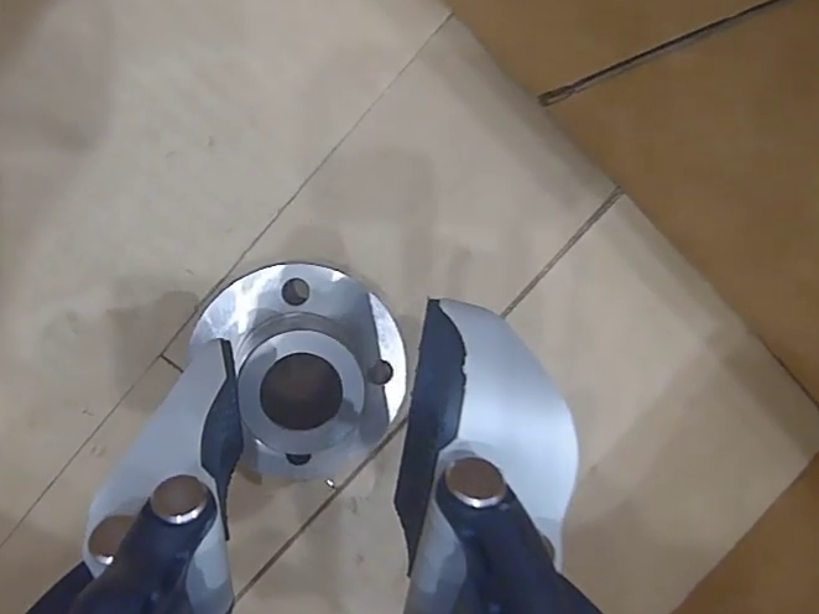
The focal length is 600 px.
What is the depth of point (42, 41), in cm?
13.1
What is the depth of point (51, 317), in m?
0.145
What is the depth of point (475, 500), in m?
0.084
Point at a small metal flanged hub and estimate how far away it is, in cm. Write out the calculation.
Position in the image: (322, 362)
Edges: (264, 268), (351, 465)
Span in pixels = sqrt((351 - 264)**2 + (465 - 268)**2) = 215 px
Real span ~ 5.4 cm
Distance = focal length * real span / span in pixels = 600 * 5.4 / 215 = 15.1 cm
